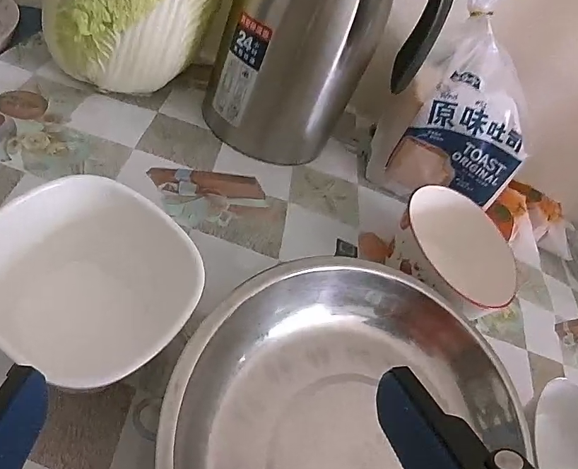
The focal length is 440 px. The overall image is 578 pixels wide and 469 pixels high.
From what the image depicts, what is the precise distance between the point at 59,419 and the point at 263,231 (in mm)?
198

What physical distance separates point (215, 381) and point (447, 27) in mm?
395

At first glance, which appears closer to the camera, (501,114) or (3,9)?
(501,114)

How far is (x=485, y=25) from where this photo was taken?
0.344m

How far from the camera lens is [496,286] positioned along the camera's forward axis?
320mm

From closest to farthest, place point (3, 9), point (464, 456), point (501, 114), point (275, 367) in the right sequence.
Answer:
1. point (464, 456)
2. point (275, 367)
3. point (501, 114)
4. point (3, 9)

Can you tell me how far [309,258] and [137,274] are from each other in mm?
99

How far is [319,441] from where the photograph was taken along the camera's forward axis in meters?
0.212

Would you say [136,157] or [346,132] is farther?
[346,132]

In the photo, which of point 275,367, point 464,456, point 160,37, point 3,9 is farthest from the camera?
point 3,9

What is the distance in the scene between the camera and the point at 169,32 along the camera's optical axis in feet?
1.019

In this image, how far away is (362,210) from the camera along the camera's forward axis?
39.3 cm

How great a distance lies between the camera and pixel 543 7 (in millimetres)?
388

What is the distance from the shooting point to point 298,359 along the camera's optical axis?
0.236 metres

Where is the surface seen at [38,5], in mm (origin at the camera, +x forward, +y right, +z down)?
(427, -302, -300)

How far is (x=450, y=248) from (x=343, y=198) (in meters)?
0.107

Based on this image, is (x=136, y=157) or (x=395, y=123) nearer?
(x=136, y=157)

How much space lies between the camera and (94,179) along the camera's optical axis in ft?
0.718

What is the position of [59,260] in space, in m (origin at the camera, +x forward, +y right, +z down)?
(0.236, -0.139, 0.015)

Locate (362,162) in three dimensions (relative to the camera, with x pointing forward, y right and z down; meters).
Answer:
(0.447, 0.078, -0.075)

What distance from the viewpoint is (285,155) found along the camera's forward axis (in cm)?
38.7

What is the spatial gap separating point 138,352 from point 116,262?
0.279 feet

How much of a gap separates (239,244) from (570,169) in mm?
516
